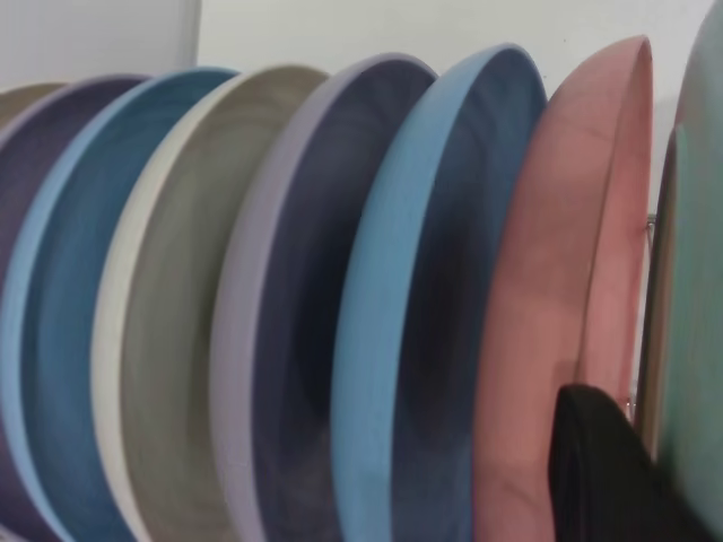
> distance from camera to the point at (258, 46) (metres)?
Approx. 0.385 m
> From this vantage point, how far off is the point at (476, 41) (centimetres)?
Approx. 34.6 cm
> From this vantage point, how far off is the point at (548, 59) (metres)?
Approx. 0.335 m
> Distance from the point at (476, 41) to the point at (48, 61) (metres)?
Approx. 0.269 m
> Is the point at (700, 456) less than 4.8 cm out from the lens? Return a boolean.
False
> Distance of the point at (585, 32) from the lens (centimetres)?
Approx. 32.7 cm
